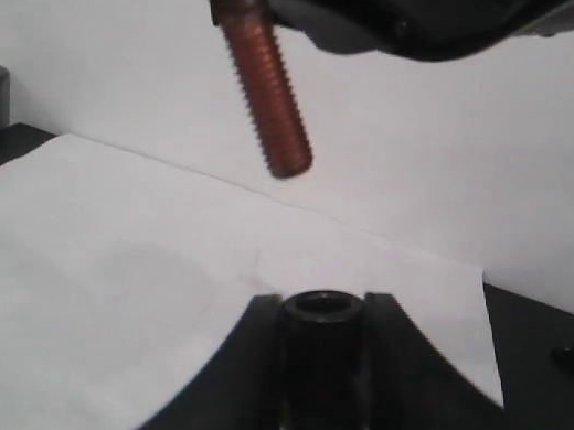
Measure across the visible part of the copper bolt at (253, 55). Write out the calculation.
Real span ≈ 1.1 cm
Opposite edges: (234, 62), (278, 47)
Apparent span = sqrt((278 - 234)^2 + (62 - 47)^2) = 46 px
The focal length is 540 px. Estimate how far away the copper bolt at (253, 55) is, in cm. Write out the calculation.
Depth = focal length * real span / apparent span = 540 * 1.1 / 46 = 12.9 cm
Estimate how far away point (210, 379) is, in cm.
8.2
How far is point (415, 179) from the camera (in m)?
0.649
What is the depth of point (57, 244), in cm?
54.7
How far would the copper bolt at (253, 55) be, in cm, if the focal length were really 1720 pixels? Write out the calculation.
Depth = focal length * real span / apparent span = 1720 * 1.1 / 46 = 41.1 cm
